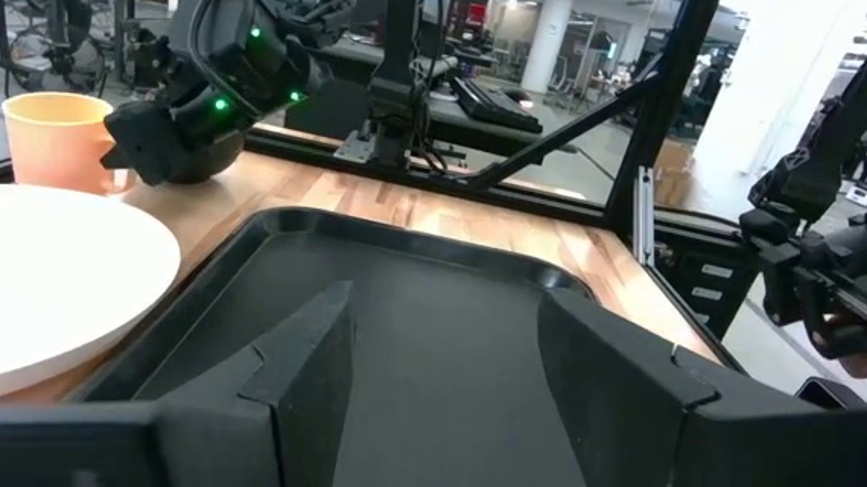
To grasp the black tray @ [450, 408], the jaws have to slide right.
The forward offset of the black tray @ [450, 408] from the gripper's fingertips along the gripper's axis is 20cm.
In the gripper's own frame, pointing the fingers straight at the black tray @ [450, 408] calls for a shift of 2cm right and 20cm down.
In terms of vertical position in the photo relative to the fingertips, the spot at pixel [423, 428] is further down.
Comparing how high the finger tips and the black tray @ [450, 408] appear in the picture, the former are higher.
